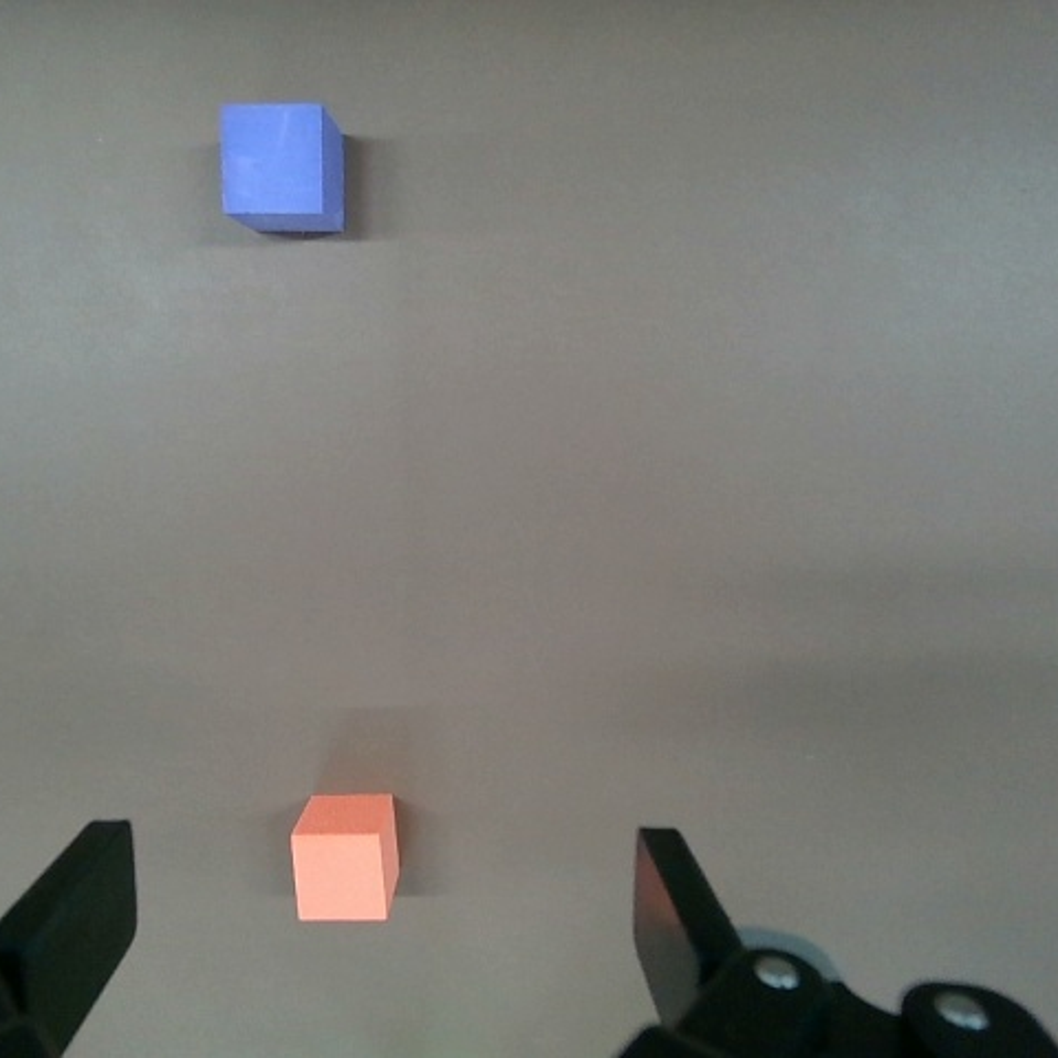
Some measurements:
**When handing tools across in bottom-to-top image order, which of the orange block at (342, 838) or the small light sky-blue foam cube at (283, 148) passes over last?**
the small light sky-blue foam cube

**If paint floods the photo upward from the bottom, does the orange block at (342, 838) stay clear of it longer than the small light sky-blue foam cube at (283, 148)?**
no

